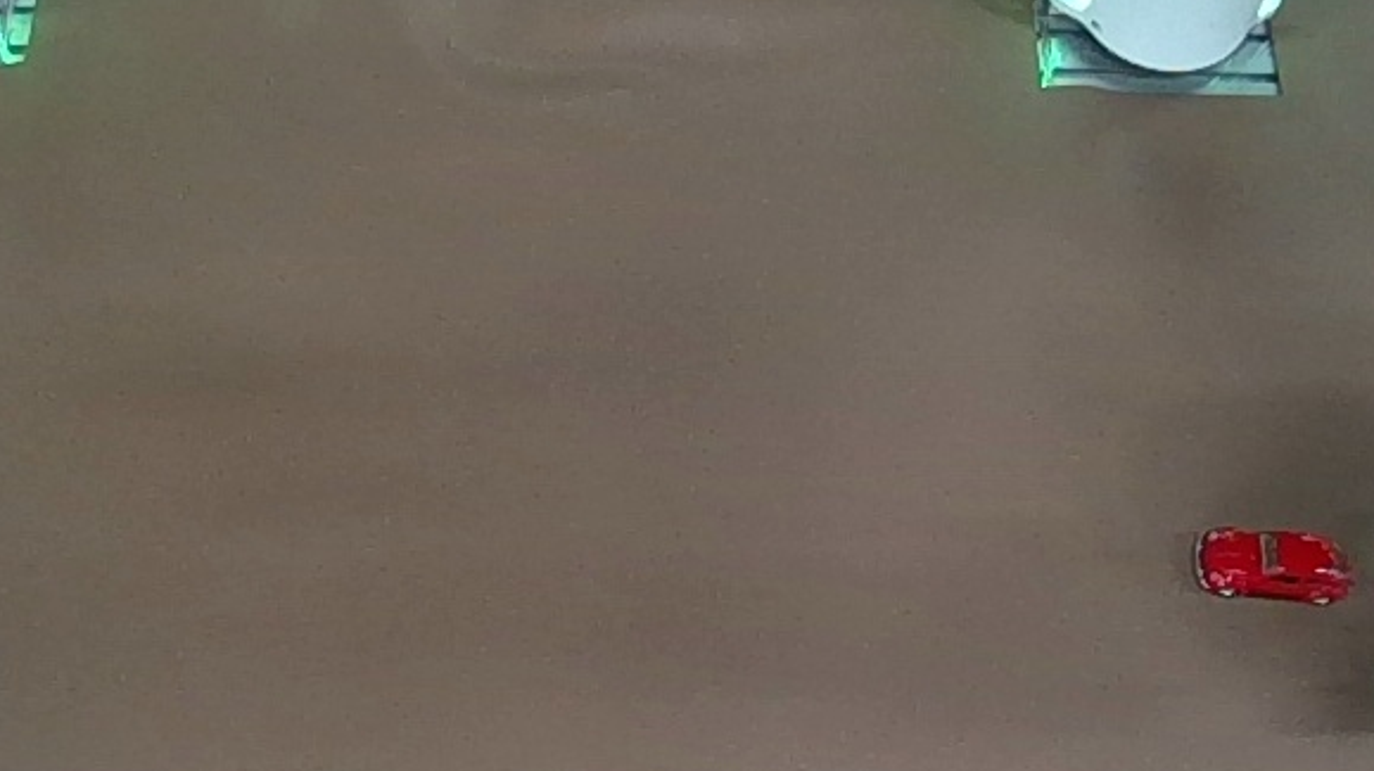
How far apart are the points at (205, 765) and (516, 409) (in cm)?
34.4
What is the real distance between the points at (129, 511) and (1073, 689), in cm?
68.7
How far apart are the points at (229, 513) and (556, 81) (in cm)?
43.6
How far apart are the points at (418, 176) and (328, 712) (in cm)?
43.4
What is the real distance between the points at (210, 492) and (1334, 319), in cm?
85.5
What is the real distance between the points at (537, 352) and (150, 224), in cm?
32.1
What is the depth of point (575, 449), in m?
1.144
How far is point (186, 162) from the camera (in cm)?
122.3
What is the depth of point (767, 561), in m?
1.114
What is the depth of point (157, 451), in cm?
114.5
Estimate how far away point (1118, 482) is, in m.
1.132
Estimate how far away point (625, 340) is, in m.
1.171
